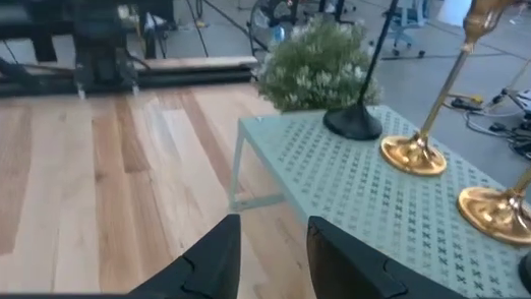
Measured along the approach axis, the fingertips are short of the black holder @ (350, 121) by 268mm.
Taken left-right from the claw, the black holder @ (350, 121) is located 108mm to the right.
